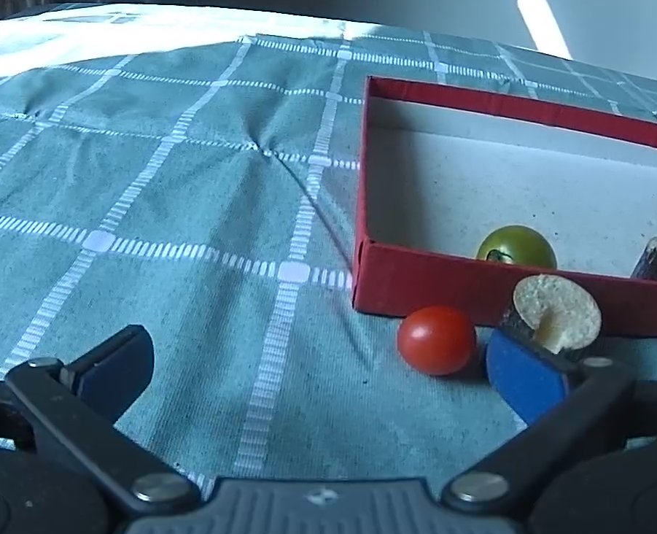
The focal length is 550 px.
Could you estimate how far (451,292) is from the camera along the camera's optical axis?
194 mm

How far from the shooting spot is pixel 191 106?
0.34 metres

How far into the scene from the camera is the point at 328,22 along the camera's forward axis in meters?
0.57

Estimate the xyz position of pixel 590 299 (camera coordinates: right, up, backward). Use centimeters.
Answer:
(9.3, -1.4, -17.8)

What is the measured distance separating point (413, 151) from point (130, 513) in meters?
0.29

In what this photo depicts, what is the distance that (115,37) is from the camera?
46.1cm

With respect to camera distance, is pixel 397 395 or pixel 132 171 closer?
pixel 397 395

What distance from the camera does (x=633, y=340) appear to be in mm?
207

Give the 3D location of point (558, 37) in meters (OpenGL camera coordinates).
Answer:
(0.477, 0.459, -0.975)

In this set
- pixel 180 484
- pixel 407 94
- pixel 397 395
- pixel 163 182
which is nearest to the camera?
pixel 180 484

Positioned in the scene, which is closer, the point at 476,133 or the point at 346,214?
the point at 346,214

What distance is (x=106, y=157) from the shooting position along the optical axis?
0.28 metres

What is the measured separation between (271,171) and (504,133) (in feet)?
0.53

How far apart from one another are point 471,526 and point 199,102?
1.116ft

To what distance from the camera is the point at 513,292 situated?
0.18 m

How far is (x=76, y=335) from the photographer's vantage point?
17.9 cm

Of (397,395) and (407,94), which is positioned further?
(407,94)

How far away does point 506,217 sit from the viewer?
27.3cm

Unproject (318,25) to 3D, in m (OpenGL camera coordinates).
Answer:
(-0.011, 0.261, -0.550)

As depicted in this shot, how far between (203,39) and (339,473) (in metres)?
0.43

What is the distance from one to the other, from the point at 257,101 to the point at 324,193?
0.398 feet

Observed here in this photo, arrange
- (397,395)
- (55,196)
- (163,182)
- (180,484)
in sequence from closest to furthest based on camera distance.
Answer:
(180,484) < (397,395) < (55,196) < (163,182)
